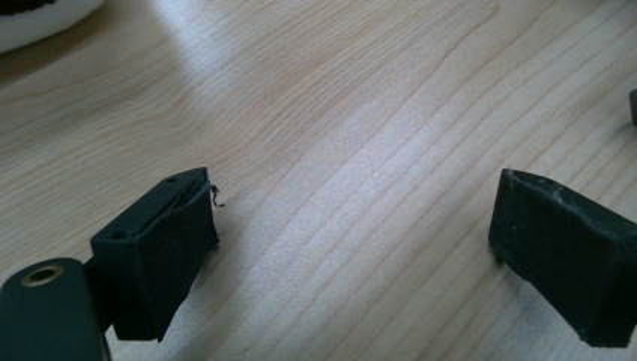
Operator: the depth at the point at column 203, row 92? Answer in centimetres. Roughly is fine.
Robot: Approximately 12 centimetres.
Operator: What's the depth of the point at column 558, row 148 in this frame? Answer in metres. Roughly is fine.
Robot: Approximately 0.11 metres.
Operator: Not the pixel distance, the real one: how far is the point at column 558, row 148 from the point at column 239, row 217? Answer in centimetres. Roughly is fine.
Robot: Approximately 11 centimetres.
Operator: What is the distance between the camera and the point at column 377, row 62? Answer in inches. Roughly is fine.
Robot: Approximately 5 inches.
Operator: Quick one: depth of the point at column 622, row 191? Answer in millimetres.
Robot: Approximately 105 millimetres.
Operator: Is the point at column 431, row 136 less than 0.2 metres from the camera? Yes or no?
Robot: Yes.
